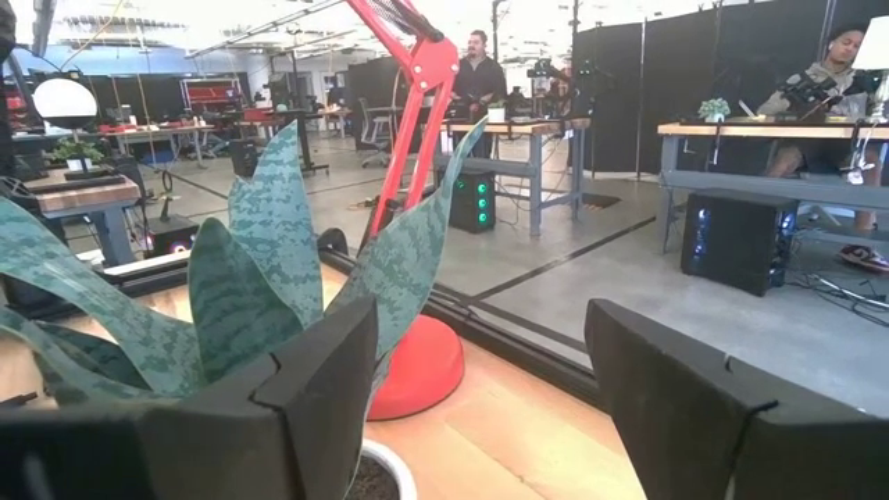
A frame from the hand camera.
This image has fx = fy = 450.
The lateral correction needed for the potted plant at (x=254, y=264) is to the left.
